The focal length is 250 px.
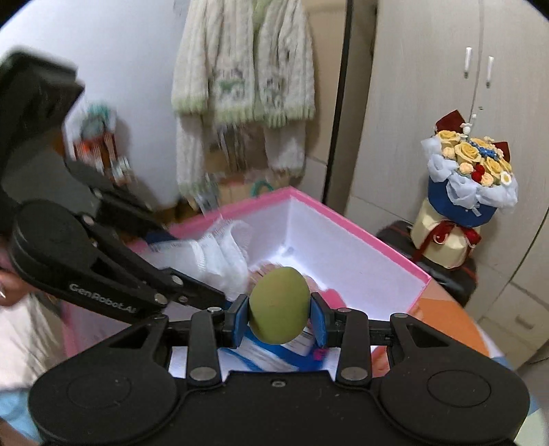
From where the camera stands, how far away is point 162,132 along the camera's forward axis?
4.129 ft

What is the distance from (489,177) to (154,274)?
59.8 cm

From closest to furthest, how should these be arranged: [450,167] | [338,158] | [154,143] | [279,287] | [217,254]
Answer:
[279,287]
[217,254]
[450,167]
[338,158]
[154,143]

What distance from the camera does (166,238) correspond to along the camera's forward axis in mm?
181

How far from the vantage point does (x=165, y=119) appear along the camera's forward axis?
1229mm

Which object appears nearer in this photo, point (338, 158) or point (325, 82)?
point (325, 82)

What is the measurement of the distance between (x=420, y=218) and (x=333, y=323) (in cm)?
65.3

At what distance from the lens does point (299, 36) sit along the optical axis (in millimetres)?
731

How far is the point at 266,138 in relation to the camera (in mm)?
1082

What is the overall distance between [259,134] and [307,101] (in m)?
0.404

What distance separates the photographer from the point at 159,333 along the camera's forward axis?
0.075m

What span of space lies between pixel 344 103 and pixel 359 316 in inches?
41.16

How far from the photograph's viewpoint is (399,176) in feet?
2.548

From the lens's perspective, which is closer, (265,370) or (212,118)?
(265,370)

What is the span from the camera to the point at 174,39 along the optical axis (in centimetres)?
96.5

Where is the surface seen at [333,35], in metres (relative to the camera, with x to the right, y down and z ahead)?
(0.225, -0.832, 0.760)

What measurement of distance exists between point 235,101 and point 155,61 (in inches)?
28.35

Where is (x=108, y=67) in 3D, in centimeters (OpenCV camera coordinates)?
(-84.6, -88.1, 84.1)

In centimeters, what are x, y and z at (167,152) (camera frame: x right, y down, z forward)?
(-64.6, -52.9, 134.8)

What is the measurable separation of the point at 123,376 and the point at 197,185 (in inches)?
38.69

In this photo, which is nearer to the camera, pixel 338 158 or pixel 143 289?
pixel 143 289

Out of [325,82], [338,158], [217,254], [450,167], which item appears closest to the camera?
[217,254]

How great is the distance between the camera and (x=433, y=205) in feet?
1.732
